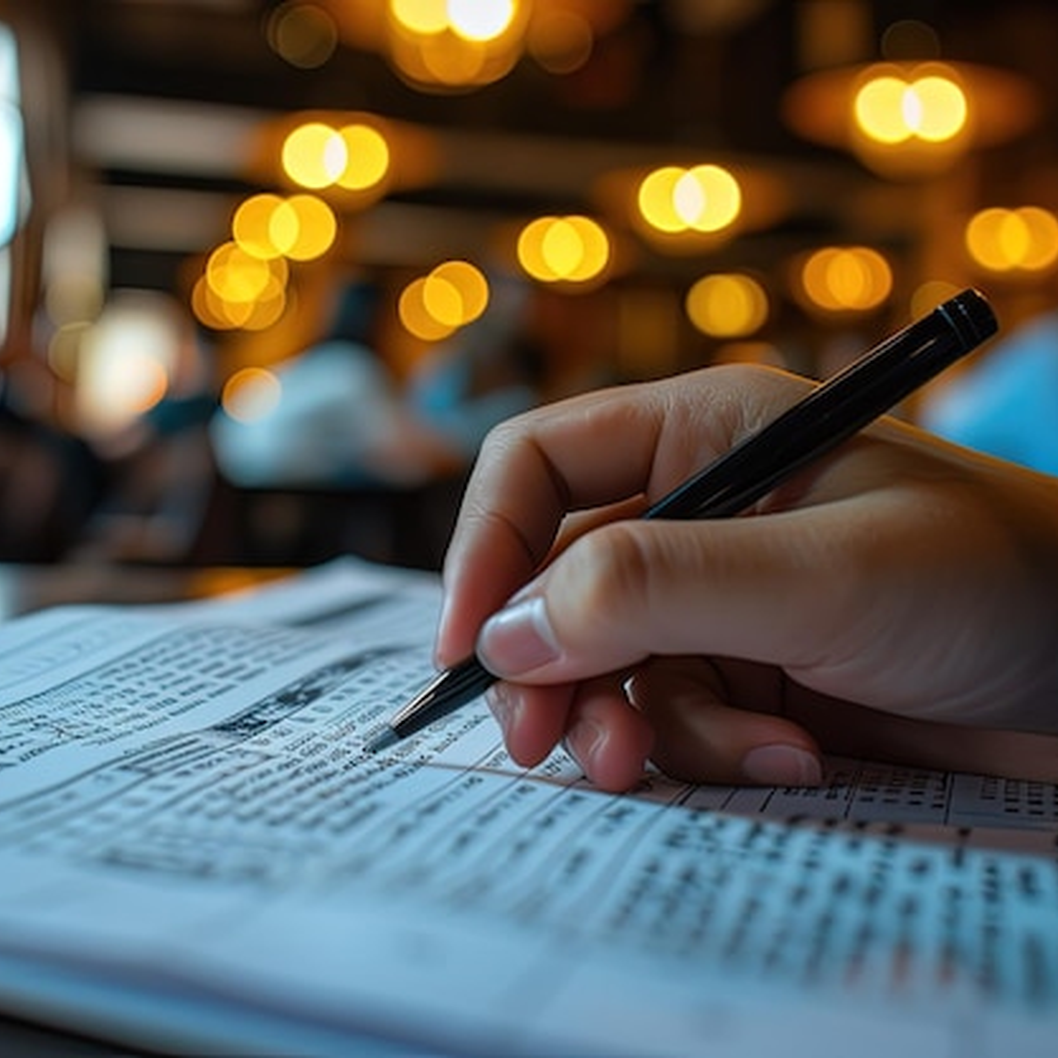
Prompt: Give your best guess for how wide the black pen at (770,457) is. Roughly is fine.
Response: I'd say 1 cm.

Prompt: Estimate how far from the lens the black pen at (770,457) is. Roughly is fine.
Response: Its depth is about 38 cm.

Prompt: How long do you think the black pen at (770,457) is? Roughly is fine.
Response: Estimated 13 cm.

